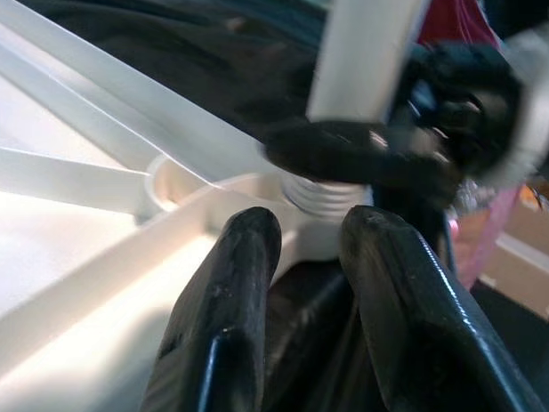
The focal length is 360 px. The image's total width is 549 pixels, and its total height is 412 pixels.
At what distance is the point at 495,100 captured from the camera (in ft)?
0.458

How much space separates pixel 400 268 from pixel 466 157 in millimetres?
104

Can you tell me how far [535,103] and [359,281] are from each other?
0.330 feet

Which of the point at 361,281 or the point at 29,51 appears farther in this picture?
the point at 29,51

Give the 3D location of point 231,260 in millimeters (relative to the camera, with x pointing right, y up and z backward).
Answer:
(-8, -11, -70)

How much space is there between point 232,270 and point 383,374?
0.118 feet

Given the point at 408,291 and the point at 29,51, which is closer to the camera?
the point at 408,291

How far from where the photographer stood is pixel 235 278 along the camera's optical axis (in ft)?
0.216

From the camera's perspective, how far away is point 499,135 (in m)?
0.140

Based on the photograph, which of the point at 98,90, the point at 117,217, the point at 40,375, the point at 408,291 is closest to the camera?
the point at 408,291

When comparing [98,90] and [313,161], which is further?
[98,90]

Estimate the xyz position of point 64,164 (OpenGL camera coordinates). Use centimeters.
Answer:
(-9.6, 1.9, -16.5)

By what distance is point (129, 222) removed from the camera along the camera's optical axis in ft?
0.551

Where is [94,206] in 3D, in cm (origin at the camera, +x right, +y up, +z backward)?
(-8.6, 0.0, -17.3)

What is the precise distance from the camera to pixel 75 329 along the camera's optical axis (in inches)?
4.64

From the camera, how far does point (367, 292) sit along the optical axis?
7.7 centimetres

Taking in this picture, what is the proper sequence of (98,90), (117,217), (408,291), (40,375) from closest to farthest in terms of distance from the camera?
(408,291) → (40,375) → (117,217) → (98,90)

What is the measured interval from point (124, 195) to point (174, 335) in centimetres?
12.4

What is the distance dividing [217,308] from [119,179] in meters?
0.127

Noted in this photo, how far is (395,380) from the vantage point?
6.5 cm

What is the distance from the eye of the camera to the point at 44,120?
0.730 ft

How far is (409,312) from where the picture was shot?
0.060 metres

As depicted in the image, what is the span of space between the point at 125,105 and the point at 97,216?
110 millimetres
